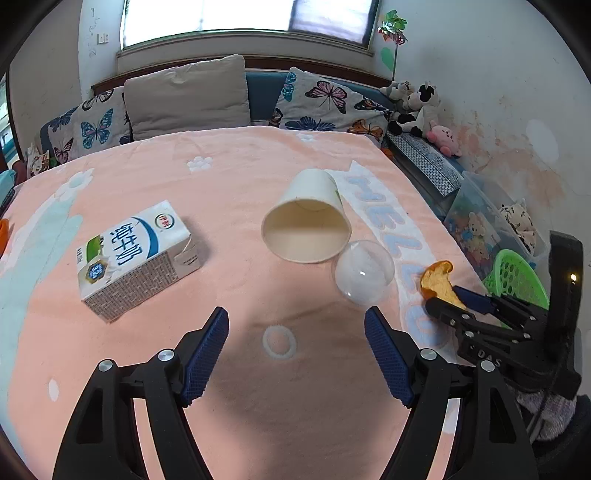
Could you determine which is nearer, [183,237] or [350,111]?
[183,237]

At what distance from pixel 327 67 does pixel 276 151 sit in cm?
127.7

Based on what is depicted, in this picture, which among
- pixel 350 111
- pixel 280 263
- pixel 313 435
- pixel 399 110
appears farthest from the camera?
pixel 399 110

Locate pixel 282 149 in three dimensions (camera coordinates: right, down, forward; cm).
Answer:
(-2.0, -16.9, 35.3)

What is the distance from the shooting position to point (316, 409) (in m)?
0.133

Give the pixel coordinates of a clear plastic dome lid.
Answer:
(364, 273)

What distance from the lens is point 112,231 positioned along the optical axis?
0.153m

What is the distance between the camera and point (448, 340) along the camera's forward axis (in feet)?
0.585

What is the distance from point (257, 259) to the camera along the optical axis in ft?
0.685

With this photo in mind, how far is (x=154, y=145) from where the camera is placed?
332 millimetres

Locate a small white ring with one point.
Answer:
[279, 342]

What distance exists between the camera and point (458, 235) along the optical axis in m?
0.728

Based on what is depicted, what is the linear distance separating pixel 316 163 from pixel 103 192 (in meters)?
0.337

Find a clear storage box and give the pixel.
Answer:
(480, 218)

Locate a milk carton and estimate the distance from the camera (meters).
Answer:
(135, 259), 0.140 meters

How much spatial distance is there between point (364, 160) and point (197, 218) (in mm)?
303

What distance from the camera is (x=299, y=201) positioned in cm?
17.1

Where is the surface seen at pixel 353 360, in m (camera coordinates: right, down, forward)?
(0.046, 0.086, 0.160)

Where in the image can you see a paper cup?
[308,222]

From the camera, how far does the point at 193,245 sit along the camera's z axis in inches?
6.72

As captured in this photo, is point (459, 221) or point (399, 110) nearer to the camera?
point (459, 221)

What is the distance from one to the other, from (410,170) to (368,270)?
1.039 metres
